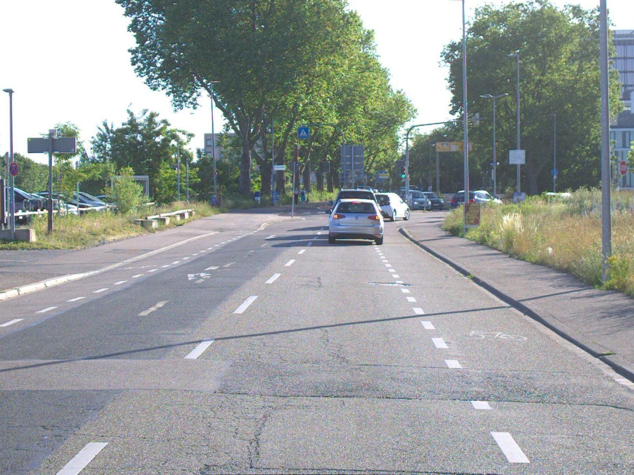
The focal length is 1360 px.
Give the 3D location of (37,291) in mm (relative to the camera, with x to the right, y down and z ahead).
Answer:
(-4377, 852, 21236)

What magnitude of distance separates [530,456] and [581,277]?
1537cm

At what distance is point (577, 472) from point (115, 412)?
3.34 meters

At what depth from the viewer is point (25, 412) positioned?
30.3ft

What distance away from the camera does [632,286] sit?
20.7 metres

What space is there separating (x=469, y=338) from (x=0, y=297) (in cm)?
910

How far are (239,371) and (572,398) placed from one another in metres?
2.80

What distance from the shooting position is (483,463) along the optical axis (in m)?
7.78

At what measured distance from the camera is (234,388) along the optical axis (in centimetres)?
1036

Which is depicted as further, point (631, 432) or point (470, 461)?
point (631, 432)

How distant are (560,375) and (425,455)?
3891 millimetres

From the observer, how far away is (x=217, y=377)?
1100 centimetres

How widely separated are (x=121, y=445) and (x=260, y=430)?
1.03 metres

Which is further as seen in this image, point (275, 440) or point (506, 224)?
point (506, 224)

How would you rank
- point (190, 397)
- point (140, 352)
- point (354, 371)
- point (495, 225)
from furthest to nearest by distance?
1. point (495, 225)
2. point (140, 352)
3. point (354, 371)
4. point (190, 397)

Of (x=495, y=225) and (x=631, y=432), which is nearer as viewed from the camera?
(x=631, y=432)

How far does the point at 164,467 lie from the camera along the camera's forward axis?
7453mm

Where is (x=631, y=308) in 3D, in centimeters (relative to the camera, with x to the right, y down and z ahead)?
(396, 90, 1717)

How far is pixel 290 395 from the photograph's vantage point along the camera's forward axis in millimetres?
10100

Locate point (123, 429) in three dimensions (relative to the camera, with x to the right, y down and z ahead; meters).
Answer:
(-1.22, 1.21, 8.57)

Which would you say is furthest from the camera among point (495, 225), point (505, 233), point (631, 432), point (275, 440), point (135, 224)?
point (135, 224)

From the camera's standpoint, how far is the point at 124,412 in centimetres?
923

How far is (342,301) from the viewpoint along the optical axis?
718 inches
